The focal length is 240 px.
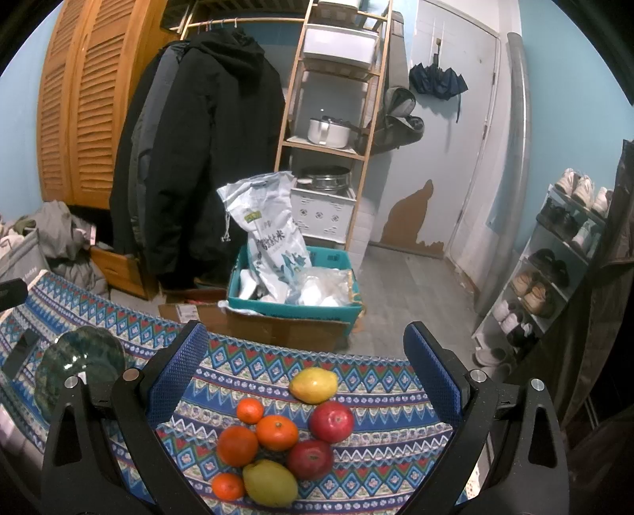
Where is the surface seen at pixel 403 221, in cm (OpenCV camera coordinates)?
(69.6, -25.3, 165.9)

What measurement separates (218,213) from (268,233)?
0.518ft

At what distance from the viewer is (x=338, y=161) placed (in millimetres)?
1001

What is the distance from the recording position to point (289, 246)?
724 mm

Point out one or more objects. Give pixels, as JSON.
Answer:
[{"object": "dark phone-like slab", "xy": [20, 353]}, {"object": "shoe rack", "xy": [555, 269]}]

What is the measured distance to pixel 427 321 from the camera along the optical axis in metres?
1.140

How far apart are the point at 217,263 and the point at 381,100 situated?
2.545 feet

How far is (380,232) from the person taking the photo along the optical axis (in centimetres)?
172.2

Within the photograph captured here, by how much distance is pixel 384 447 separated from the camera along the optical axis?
30.2 cm

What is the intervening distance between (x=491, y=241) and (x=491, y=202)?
0.900ft

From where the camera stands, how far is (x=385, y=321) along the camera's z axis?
43.65 inches

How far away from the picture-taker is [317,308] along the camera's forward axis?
0.603 metres

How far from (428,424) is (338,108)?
110.9 centimetres

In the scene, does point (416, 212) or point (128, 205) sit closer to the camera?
point (128, 205)

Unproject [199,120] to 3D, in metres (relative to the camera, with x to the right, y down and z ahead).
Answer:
(-0.281, -0.356, 0.527)

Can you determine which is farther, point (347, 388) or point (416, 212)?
point (416, 212)

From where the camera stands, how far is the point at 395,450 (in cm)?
29.5
